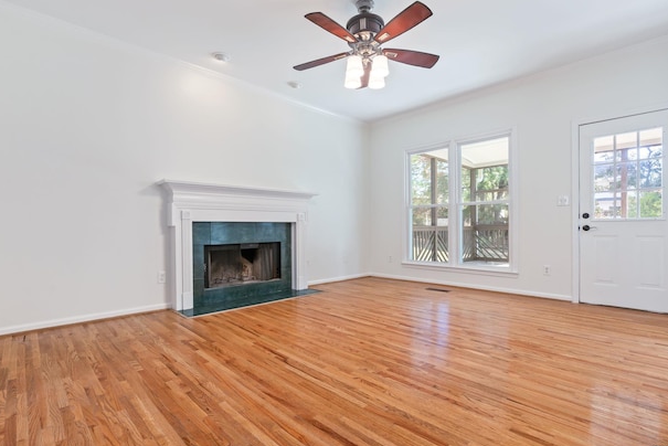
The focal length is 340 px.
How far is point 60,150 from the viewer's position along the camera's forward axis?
314 centimetres

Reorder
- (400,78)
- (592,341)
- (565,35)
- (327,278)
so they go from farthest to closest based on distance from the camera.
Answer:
1. (327,278)
2. (400,78)
3. (565,35)
4. (592,341)

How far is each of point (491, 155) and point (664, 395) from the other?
4657 mm

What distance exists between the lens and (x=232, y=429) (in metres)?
1.49

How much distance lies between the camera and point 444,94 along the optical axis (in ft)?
15.8

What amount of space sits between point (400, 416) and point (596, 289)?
346cm

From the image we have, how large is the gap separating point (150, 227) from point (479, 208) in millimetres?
5184

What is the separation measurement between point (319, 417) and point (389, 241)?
447cm

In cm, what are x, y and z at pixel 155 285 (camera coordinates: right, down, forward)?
(-194, 68, 369)

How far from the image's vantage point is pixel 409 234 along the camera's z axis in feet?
18.7

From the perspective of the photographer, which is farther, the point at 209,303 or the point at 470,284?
the point at 470,284

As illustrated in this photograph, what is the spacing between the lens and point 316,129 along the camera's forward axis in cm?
537

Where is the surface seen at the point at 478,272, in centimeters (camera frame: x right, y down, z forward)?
(206, 70, 474)

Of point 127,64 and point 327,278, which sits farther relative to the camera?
point 327,278

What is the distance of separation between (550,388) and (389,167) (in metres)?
4.54

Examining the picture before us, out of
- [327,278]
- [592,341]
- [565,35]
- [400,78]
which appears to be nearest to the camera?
[592,341]

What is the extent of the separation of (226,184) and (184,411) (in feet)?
9.27

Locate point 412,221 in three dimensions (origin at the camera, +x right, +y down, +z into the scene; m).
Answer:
(1.35, -0.03, 5.75)

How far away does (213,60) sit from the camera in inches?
152

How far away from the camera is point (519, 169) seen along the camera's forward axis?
4371 mm

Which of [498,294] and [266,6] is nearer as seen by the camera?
[266,6]

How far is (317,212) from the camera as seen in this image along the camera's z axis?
17.5ft

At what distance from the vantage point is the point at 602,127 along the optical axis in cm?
374
